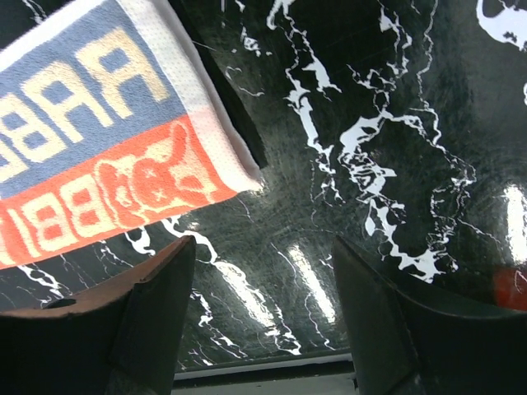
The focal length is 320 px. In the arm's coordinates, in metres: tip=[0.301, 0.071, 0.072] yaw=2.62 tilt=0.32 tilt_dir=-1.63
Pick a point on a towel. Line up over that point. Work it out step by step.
Towel: at (119, 140)
Where the gripper would land: (278, 175)
Offset right in the picture ≈ -0.093 m
Offset up in the picture ≈ 0.024 m
Picture right, in the arm's axes = (cos(yaw), sin(yaw)) = (cos(2.62), sin(2.62)) = (-0.867, 0.498)
Picture up, in the arm's axes = (-sin(yaw), cos(yaw)) = (-0.498, -0.867)
Move = offset right × picture right + offset up × picture up = -0.093 × (-0.867, 0.498) + 0.024 × (-0.498, -0.867) = (0.069, -0.067) m
Goal = tip + move = (0.301, 0.071) + (0.069, -0.067) = (0.370, 0.004) m
Distance to move = √(0.069² + (-0.067)²) = 0.096 m
Lined up before moving (within 0.02 m)? 0.096 ≥ 0.02, so no
